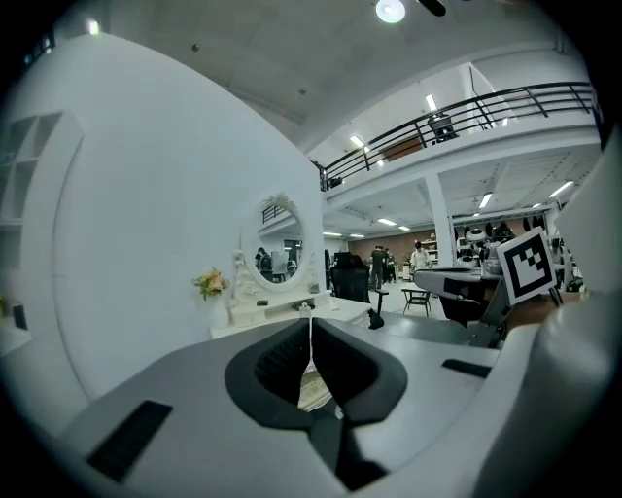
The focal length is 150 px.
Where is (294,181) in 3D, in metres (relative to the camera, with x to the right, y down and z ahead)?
(-0.139, -0.595, 1.266)

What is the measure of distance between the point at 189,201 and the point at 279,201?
0.62 metres

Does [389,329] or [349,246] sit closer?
[389,329]

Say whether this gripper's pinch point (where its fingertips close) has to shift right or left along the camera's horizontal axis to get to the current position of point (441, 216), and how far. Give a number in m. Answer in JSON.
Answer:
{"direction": "right", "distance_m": 2.259}

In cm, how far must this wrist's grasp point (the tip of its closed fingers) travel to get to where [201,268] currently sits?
87.7

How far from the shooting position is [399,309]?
10.205ft

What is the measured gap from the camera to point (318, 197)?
144.6cm

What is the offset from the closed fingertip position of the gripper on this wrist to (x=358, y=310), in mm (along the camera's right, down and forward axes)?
(314, 378, 814)

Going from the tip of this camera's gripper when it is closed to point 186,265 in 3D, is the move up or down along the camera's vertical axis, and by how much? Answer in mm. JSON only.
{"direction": "down", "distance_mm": 47}

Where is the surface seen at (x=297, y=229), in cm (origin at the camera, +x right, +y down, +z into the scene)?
(-10.6, -15.2, 123.3)

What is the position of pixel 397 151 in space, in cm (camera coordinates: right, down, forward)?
(207.0, -229.3, 286.6)

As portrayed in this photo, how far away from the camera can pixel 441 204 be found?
79.13 inches

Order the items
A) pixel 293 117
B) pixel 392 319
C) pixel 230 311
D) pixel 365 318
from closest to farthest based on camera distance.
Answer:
pixel 230 311 → pixel 365 318 → pixel 392 319 → pixel 293 117

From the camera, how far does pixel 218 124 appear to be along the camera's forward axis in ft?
2.65

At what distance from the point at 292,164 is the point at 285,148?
18.2 centimetres

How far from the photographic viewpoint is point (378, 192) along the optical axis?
302.4 cm

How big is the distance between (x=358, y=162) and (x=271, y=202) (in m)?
3.55

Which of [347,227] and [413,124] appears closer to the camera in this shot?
[413,124]

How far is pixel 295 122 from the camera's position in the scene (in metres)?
4.62

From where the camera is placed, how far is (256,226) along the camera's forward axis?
98.6cm

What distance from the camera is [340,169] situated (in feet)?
14.30

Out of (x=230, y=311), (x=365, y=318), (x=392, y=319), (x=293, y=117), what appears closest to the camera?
(x=230, y=311)

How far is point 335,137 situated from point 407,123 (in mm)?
3249

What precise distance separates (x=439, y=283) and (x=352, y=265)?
1.92 m

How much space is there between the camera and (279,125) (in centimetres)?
467.6

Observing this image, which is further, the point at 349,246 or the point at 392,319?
the point at 349,246

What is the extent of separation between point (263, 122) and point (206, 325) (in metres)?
1.67
